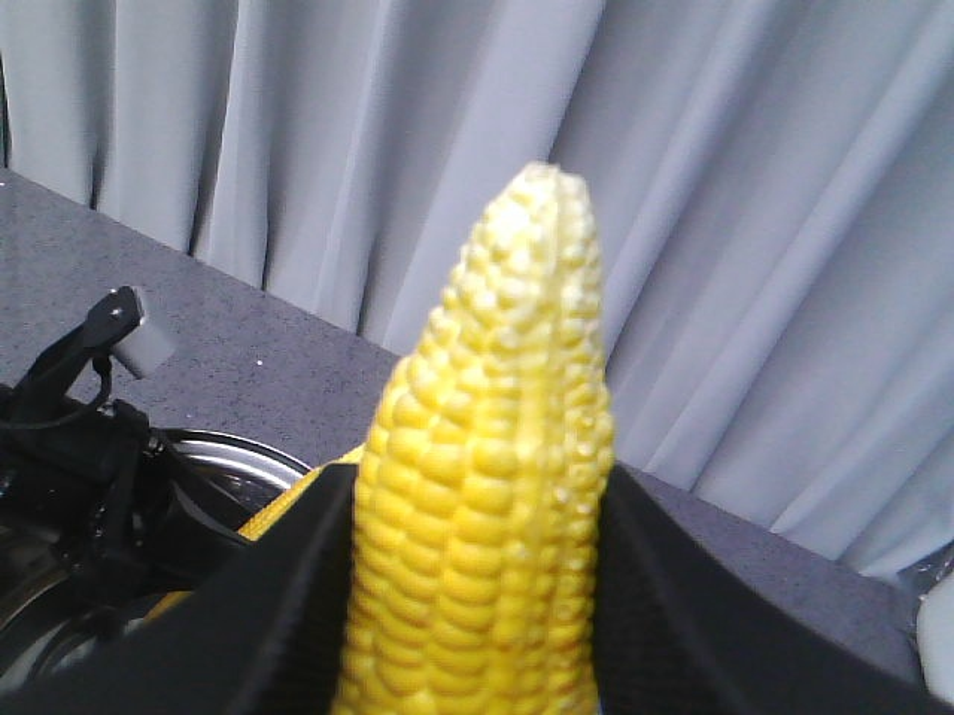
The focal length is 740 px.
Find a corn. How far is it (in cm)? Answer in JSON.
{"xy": [488, 455], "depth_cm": 9.3}
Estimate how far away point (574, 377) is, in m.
0.099
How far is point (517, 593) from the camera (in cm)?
9.6
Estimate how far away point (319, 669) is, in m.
0.088
